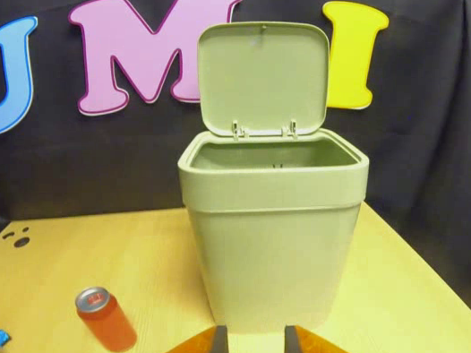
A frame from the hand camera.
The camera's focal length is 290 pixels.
Find the distance between the open-lidded bin and the camera. I need it in cm.
Answer:
26
Would you say the open-lidded bin is wider than 8 cm? (yes/no)
Answer:
Yes
How far from the camera would you say the red pop can is in cm?
Answer:
31
The open-lidded bin @ column 271, row 171 from the red pop can @ column 99, row 310, distance in cm?
Answer:
29
